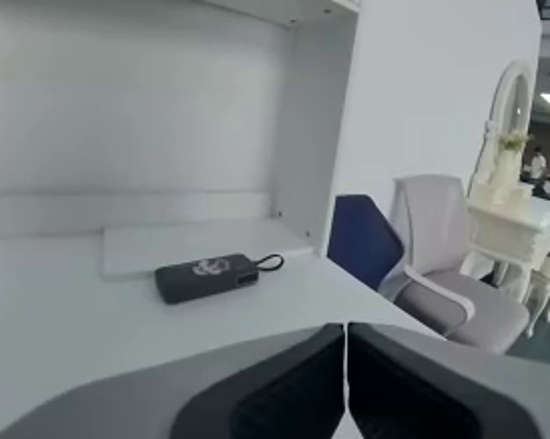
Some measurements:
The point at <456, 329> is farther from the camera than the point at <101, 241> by 0.272 m.
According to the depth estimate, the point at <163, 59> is 0.575 m from the camera.
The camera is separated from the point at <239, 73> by 0.655 m.
